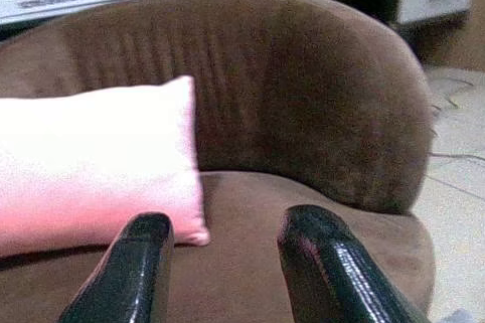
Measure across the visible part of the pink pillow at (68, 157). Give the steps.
True size ~ 23.4 cm
Opposite edges: (62, 98), (77, 246)
Apparent size = sqrt((77 - 62)**2 + (246 - 98)**2) = 149 px
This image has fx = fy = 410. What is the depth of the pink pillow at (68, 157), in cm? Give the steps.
Distance = focal length * true size / apparent size = 410 * 23.4 / 149 = 64.4 cm
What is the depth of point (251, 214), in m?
0.677
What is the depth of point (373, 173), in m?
0.651
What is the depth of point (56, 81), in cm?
81.9
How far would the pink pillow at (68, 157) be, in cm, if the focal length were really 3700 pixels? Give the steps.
Distance = focal length * true size / apparent size = 3700 * 23.4 / 149 = 581.1 cm
